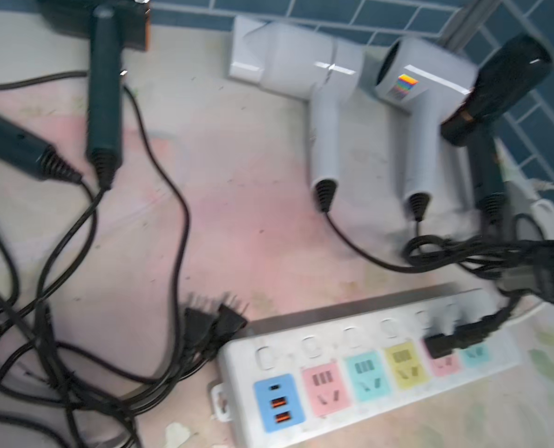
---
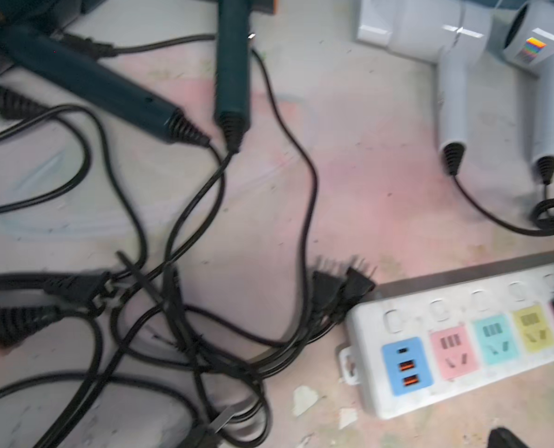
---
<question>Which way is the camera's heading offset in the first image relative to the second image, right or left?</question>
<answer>Right.</answer>
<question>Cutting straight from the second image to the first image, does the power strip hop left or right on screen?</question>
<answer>Left.</answer>
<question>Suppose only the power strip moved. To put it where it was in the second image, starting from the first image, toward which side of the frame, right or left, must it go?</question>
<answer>Right.</answer>
